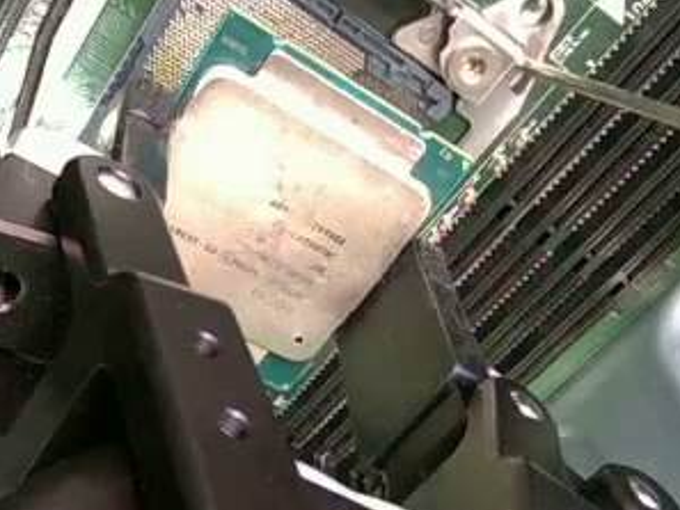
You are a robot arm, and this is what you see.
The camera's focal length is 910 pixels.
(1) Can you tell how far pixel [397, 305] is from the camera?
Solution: It's about 154 millimeters away.
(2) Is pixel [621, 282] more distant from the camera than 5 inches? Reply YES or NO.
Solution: YES.
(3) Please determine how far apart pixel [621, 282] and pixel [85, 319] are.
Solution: It comes to 126 millimeters.
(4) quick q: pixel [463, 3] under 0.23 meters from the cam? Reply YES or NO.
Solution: YES.
